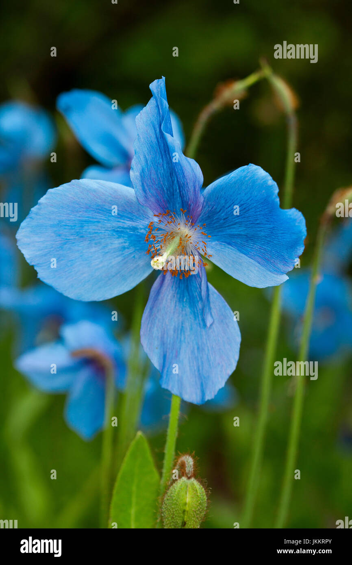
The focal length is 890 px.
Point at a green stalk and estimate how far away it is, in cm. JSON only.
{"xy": [275, 314], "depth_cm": 31.9}
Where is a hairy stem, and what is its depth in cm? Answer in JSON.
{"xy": [300, 389], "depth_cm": 31.9}
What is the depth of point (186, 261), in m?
0.297
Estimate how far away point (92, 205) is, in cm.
28.4
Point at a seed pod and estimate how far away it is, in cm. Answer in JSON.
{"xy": [184, 504], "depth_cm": 27.4}
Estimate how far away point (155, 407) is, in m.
0.423
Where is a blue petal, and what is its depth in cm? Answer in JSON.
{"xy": [160, 161], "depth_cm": 28.5}
